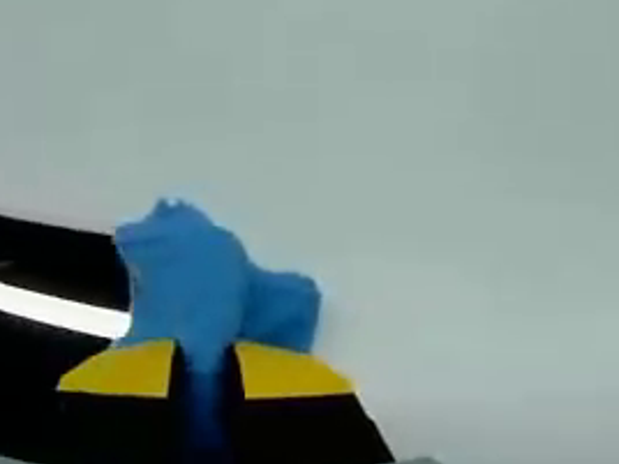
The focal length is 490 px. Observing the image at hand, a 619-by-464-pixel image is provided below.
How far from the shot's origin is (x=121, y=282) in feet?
0.529

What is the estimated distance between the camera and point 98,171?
0.186m

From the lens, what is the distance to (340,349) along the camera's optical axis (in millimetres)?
157

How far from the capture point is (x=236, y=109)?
0.644 feet

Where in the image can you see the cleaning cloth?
(204,282)

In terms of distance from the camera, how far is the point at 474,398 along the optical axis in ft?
0.487

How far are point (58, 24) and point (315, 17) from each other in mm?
144

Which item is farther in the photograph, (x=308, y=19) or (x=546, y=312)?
(x=308, y=19)

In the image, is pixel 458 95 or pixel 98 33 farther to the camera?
pixel 98 33

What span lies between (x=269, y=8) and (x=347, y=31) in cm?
4.2

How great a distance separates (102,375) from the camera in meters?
0.091

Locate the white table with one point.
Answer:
(453, 26)

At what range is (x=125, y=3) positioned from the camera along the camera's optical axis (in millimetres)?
228

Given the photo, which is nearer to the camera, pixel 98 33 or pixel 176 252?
pixel 176 252

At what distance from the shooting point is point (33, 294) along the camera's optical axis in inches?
6.27

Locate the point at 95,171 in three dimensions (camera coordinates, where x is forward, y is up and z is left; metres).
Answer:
(0.186, 0.023, 0.087)

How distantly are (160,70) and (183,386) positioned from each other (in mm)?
156

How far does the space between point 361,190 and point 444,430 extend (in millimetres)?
90

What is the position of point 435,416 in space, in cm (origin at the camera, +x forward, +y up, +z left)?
(14.7, -6.0, -4.3)
